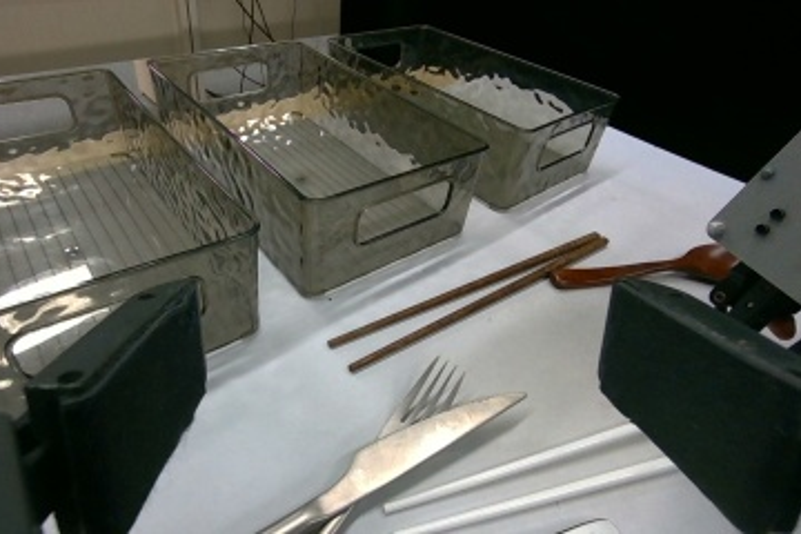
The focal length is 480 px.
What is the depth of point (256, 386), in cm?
26.0
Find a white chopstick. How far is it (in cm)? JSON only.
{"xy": [588, 441], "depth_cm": 25.4}
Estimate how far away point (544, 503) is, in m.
0.226
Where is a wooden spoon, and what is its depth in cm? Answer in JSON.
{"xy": [706, 261], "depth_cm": 36.1}
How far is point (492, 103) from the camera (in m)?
0.549
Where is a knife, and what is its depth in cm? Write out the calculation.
Location: (386, 459)
Endpoints: (378, 440), (400, 474)
Span in pixels = sqrt((400 - 378)**2 + (474 - 440)**2) = 40 px
Physical span ~ 1.8 cm
Depth = focal length * physical span / span in pixels = 480 * 1.8 / 40 = 21.6 cm
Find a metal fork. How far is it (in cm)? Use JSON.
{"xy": [426, 401], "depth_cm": 26.1}
